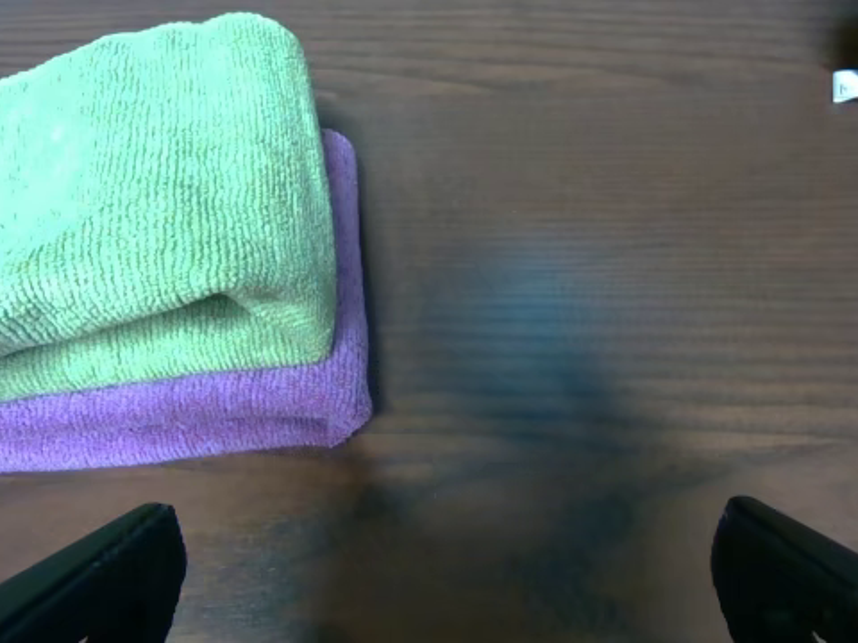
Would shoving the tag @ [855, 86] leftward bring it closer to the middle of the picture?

yes

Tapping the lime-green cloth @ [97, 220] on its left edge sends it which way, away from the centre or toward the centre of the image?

toward the centre

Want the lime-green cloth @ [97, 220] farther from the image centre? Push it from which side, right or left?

right

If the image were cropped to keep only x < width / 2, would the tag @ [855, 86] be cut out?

yes

